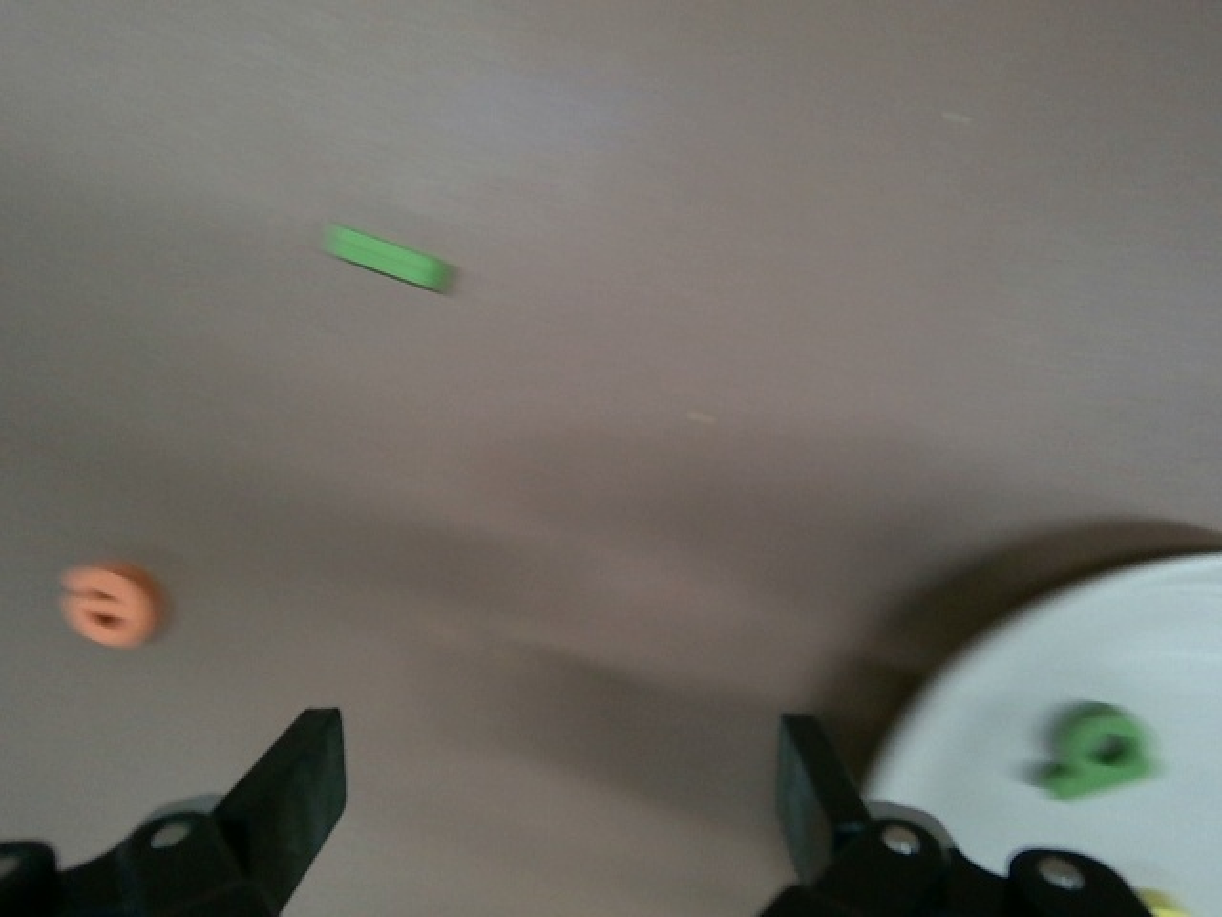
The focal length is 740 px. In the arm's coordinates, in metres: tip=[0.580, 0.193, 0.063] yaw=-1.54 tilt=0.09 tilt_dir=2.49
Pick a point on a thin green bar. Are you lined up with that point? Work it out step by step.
Thin green bar: at (371, 253)
Spot straight below the gripper: (591, 612)
Error right in the picture: about -0.059 m
Error up in the picture: about 0.108 m
Picture right, in the arm's axes = (cos(yaw), sin(yaw)) = (cos(-1.54), sin(-1.54)) = (0.031, -1.000)
Picture up, in the arm's axes = (-sin(yaw), cos(yaw)) = (1.000, 0.031)
Move = error right * picture right + error up * picture up = -0.059 * (0.031, -1.000) + 0.108 * (1.000, 0.031) = (0.106, 0.062) m
Target = tip + move = (0.580, 0.193) + (0.106, 0.062) = (0.686, 0.255) m
Length of the move = sqrt(0.106^2 + 0.062^2) = 0.123 m
Lined up (within 0.02 m)? 0.123 >= 0.02, so no
